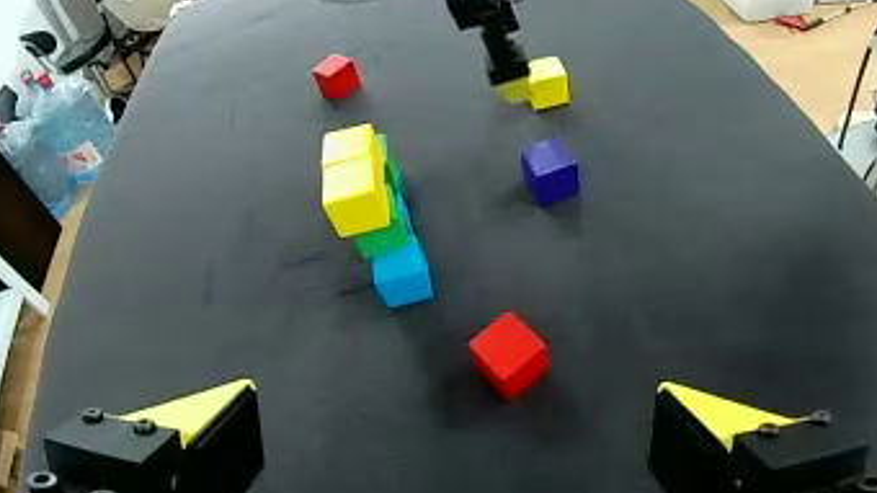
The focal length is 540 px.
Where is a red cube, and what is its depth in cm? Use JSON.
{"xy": [512, 354], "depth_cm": 27.2}
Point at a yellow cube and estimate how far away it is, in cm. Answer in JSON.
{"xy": [357, 187], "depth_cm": 29.1}
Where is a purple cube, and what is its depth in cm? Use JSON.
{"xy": [545, 161], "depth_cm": 36.0}
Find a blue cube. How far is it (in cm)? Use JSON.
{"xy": [403, 282], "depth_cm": 32.5}
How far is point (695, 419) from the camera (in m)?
0.09
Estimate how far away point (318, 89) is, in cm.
53.5
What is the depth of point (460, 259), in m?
0.36
